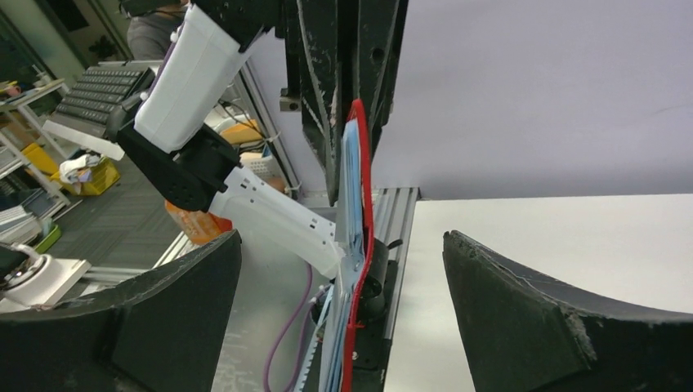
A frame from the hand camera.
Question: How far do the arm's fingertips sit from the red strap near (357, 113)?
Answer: 56 mm

